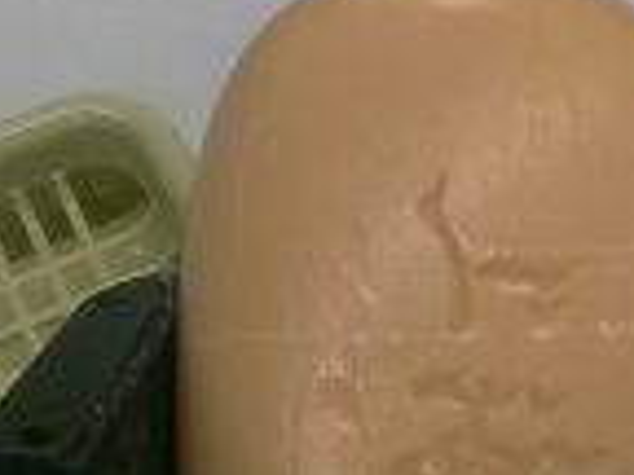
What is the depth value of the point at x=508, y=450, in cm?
7.2 cm, roughly.
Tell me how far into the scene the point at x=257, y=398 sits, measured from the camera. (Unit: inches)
I'd say 3.0 in.
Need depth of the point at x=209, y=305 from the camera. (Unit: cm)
Maybe 8.2 cm.
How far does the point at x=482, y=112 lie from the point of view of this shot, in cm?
8.1 cm, roughly.
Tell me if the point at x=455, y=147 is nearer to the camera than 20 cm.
yes
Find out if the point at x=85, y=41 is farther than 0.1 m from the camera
yes
